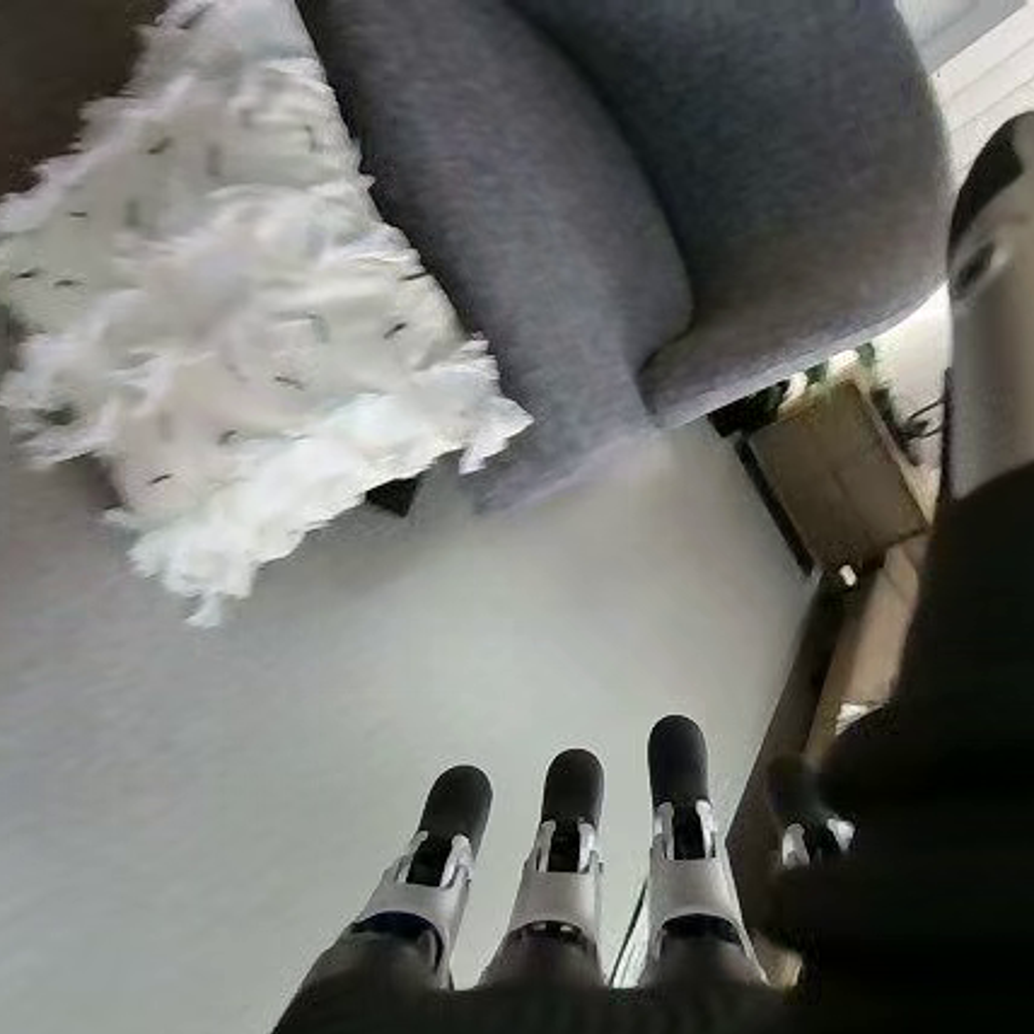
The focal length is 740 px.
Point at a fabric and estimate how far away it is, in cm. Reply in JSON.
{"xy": [245, 339], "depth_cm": 59.9}
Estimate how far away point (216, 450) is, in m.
0.649
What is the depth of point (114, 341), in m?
0.612
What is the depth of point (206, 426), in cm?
63.8
